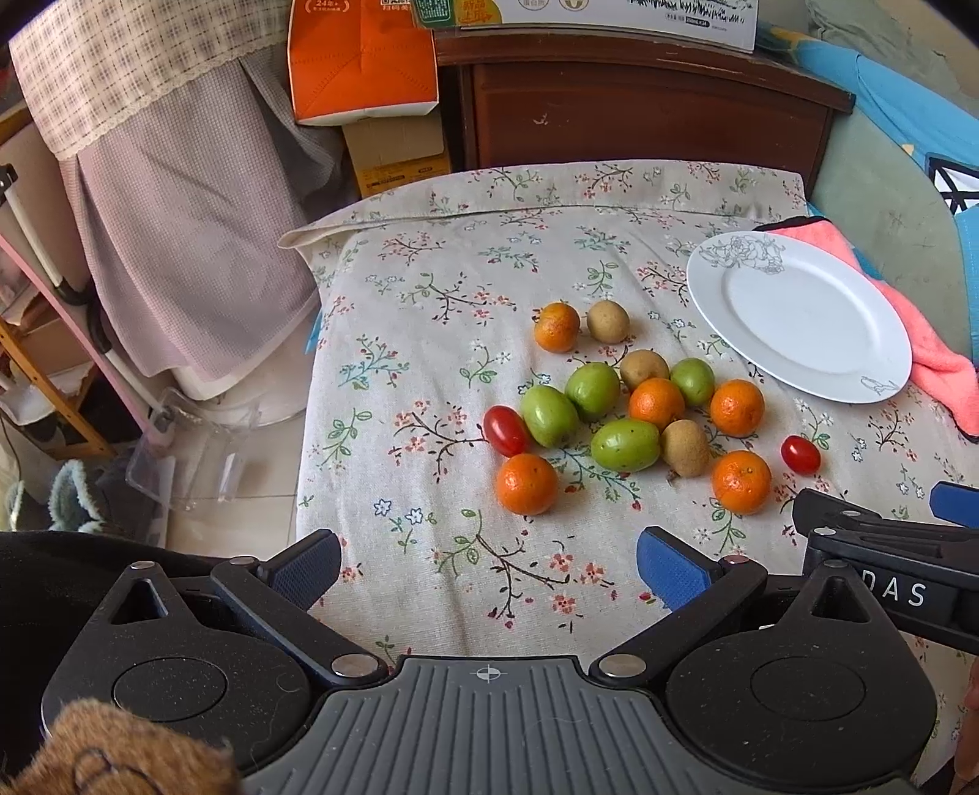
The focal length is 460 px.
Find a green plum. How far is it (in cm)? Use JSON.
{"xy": [549, 412], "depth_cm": 23.1}
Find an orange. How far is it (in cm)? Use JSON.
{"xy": [525, 479], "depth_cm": 20.8}
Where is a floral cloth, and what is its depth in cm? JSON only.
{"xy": [436, 277], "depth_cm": 33.9}
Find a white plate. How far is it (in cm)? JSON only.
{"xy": [783, 302], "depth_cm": 30.0}
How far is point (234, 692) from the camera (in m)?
0.048
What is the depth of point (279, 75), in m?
0.372
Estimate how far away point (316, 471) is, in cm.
24.5
